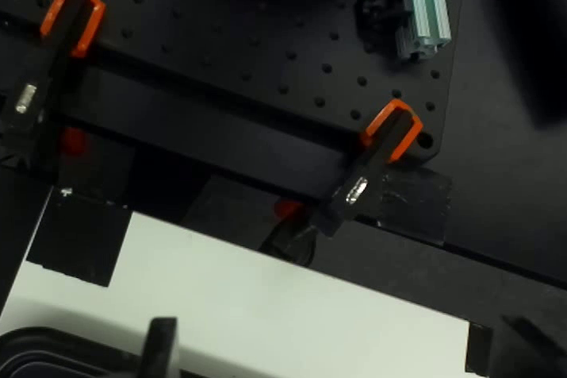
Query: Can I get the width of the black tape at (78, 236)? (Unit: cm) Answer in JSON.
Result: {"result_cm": 4.9}
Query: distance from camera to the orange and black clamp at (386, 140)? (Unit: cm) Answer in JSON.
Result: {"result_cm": 35.1}
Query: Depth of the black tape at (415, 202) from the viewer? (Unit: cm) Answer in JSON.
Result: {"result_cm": 38.5}
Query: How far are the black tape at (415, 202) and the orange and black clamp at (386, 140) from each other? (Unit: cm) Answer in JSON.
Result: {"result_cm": 5.6}
